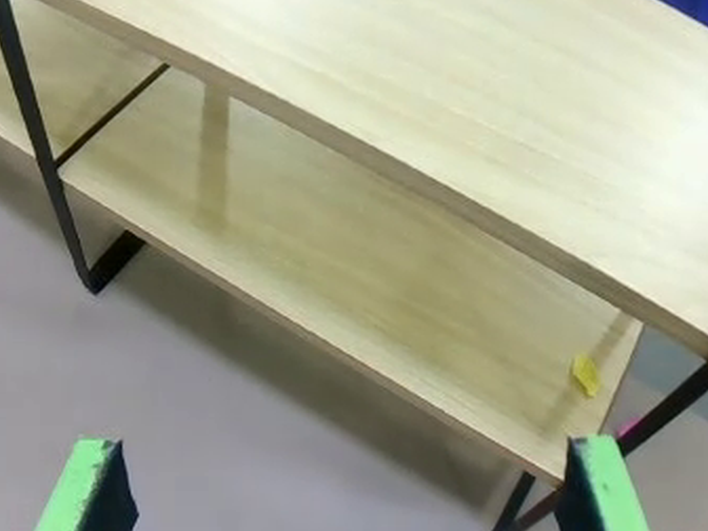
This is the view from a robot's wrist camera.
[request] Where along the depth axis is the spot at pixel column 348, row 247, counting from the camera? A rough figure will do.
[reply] About 50 centimeters.
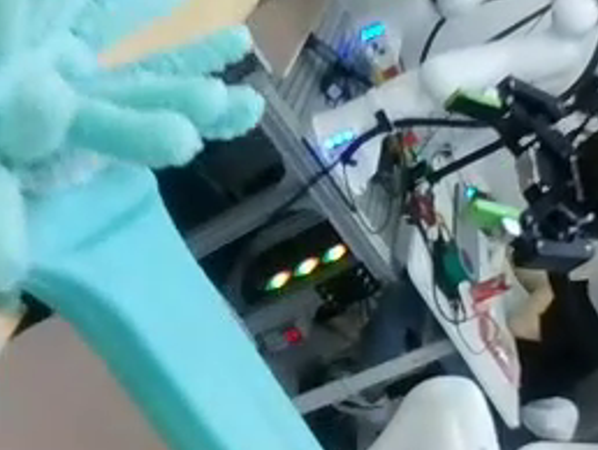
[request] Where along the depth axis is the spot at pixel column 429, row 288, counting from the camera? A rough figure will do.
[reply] About 204 centimeters.
